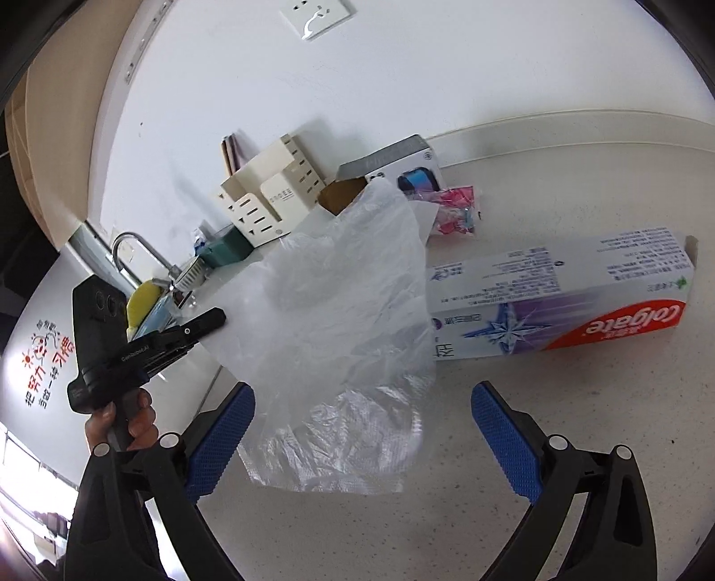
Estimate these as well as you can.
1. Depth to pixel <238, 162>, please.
Relative to the camera, pixel <238, 162> sits at a depth of 49.1 centimetres.
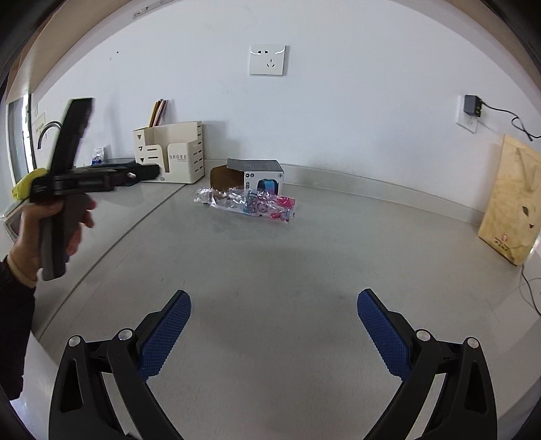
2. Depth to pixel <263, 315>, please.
Relative to the camera, pixel <263, 315> sits at a depth of 22.5 centimetres.
